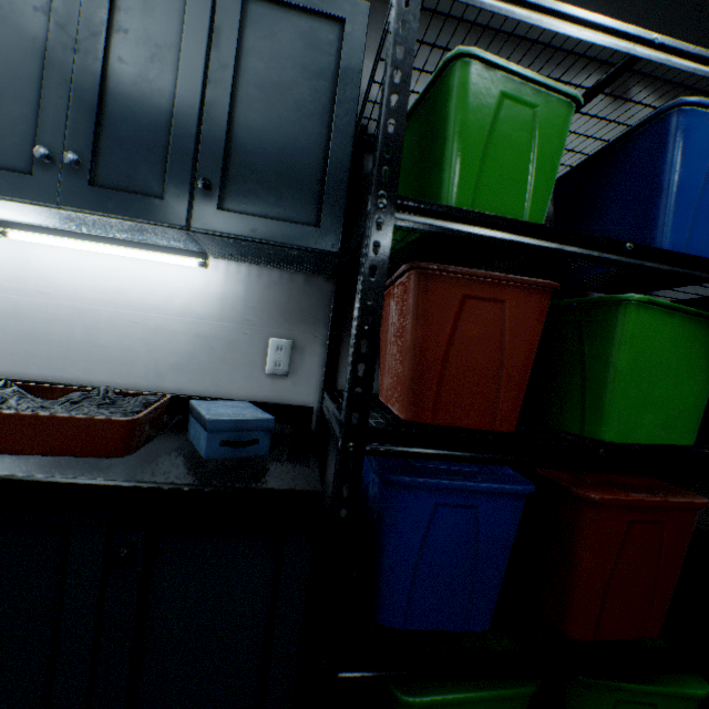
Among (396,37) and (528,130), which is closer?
(396,37)

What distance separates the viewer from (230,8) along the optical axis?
0.92 metres

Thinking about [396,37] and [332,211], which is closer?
[396,37]

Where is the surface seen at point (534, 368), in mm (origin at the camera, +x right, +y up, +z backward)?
(554, -43, -1092)

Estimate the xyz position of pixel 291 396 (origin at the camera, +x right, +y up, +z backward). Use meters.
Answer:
(-0.23, -0.15, -1.29)

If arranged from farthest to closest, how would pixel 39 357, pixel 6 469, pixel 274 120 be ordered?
pixel 39 357 → pixel 274 120 → pixel 6 469

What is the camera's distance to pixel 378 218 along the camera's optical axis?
0.71 m

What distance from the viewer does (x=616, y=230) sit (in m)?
1.00

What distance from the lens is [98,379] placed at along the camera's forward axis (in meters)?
1.18

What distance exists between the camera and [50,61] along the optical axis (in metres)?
0.85

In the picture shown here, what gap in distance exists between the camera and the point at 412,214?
726 millimetres

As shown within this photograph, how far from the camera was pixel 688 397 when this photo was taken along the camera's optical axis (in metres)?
0.98

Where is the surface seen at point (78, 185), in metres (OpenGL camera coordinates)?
(-0.68, 0.42, -0.87)

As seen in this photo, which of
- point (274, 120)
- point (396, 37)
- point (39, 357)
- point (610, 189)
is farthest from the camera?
point (39, 357)

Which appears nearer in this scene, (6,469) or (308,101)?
(6,469)

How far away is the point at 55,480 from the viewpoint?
0.63 meters

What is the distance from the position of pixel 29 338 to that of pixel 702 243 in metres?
1.95

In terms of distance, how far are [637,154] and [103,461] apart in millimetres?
1487

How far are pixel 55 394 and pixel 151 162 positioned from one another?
2.28 feet

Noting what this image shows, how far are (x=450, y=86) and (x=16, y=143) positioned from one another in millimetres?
1040

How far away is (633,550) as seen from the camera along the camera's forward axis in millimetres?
844

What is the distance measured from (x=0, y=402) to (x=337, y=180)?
3.26 feet

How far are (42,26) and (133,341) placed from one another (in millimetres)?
824
